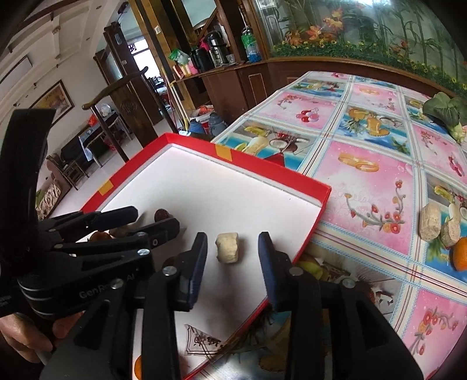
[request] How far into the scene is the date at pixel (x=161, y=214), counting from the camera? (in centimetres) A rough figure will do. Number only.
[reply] 16
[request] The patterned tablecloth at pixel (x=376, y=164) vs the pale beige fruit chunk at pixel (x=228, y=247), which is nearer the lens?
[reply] pale beige fruit chunk
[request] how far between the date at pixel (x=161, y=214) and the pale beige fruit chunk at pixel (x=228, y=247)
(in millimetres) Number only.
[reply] 80
